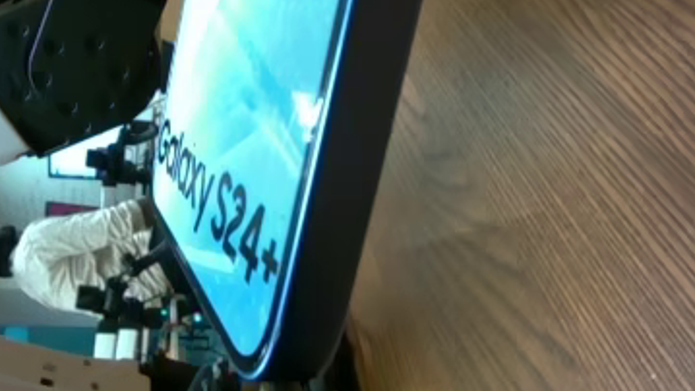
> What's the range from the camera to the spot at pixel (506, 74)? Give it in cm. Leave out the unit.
32.5
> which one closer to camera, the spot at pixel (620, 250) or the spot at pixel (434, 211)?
spot at pixel (620, 250)
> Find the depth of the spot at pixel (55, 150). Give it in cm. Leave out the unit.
22.5
